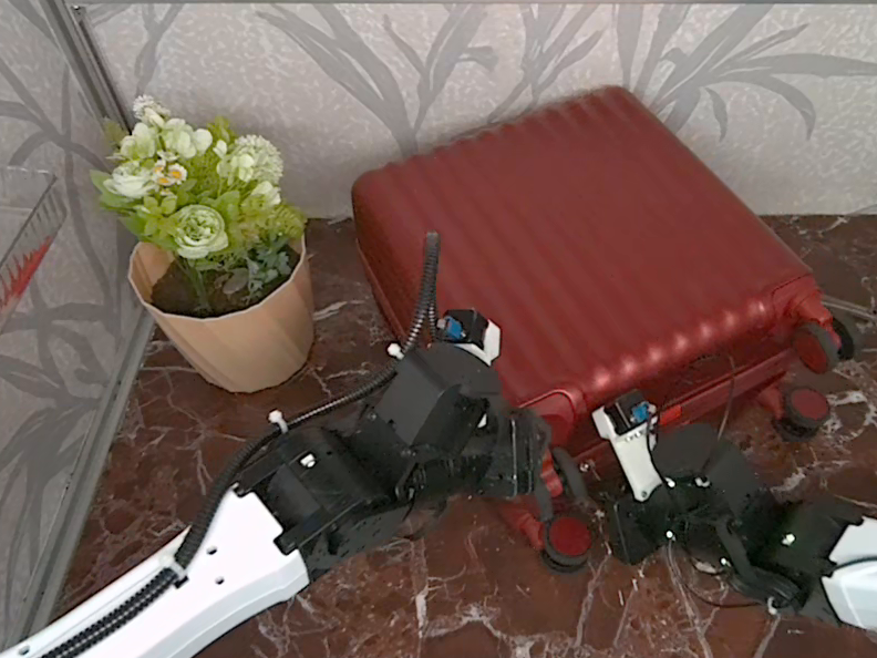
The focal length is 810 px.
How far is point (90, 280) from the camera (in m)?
1.08
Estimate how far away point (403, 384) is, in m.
0.53
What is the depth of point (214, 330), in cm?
90.9
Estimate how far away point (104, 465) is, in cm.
98.7
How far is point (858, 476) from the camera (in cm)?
97.3
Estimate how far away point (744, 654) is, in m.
0.84
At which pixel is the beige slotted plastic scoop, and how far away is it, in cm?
(844, 273), 117.8 cm
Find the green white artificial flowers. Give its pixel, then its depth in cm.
(231, 233), 86.2 cm
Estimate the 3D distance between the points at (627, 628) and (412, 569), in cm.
24.0
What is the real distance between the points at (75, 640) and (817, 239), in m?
1.07
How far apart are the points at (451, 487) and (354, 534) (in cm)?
10.9
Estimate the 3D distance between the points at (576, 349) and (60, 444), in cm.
67.9
